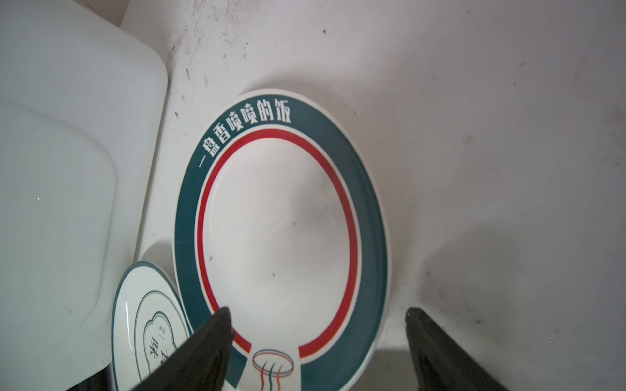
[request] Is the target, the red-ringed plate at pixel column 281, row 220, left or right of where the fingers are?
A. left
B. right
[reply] A
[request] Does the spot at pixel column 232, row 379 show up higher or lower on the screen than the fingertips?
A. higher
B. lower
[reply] B
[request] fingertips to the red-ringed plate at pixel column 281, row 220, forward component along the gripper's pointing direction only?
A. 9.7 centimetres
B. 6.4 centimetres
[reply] B
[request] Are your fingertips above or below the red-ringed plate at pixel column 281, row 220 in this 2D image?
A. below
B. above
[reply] A
